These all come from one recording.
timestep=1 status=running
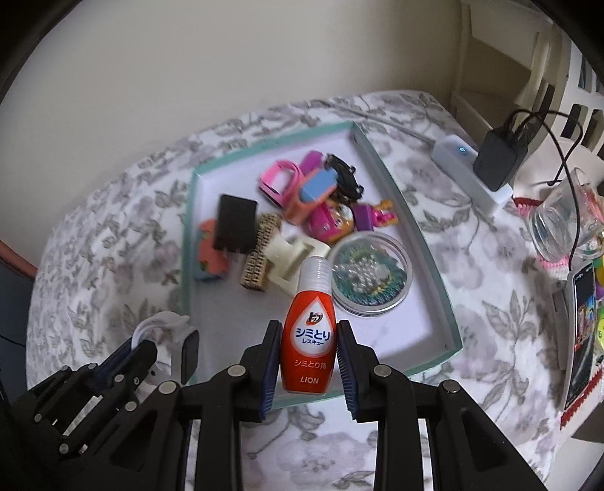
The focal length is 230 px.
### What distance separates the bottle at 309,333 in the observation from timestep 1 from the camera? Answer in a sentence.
The bottle at 309,333 in the observation from timestep 1 sits about 0.10 meters away.

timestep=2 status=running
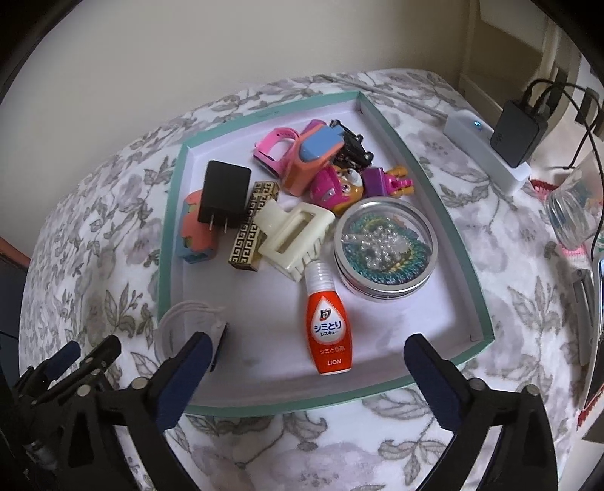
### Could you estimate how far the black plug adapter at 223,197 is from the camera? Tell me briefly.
0.17 meters, roughly.

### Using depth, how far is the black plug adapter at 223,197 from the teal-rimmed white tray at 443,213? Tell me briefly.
Approximately 0.17 meters.

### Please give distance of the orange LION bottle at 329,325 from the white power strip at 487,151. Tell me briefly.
About 0.24 meters, straight-line.

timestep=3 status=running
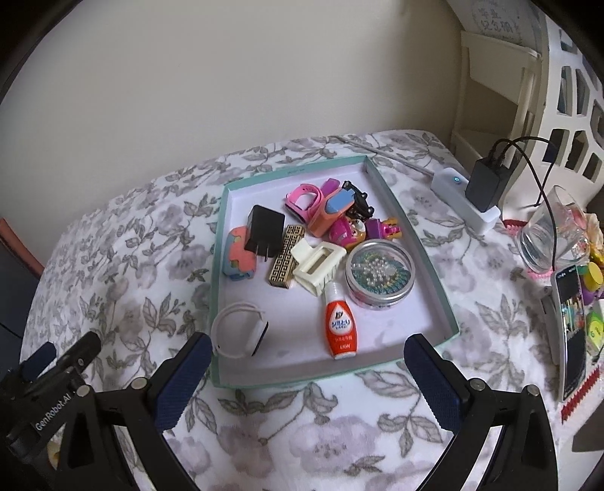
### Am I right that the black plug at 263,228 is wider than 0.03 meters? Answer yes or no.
yes

